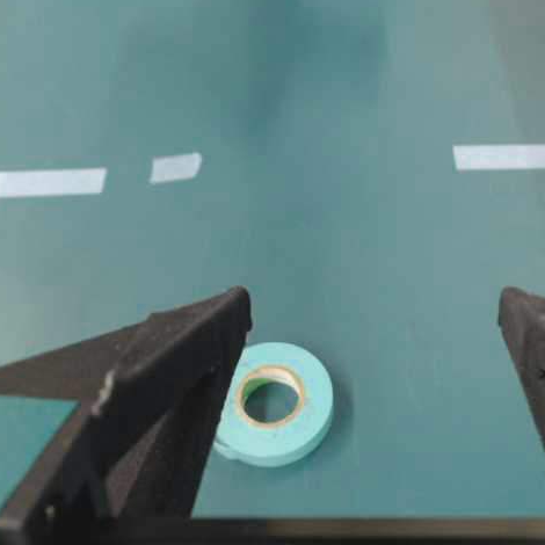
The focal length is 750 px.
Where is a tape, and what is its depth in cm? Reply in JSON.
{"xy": [278, 443], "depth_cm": 30.9}
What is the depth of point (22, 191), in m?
0.406
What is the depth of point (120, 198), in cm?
40.3
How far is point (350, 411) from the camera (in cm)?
33.0
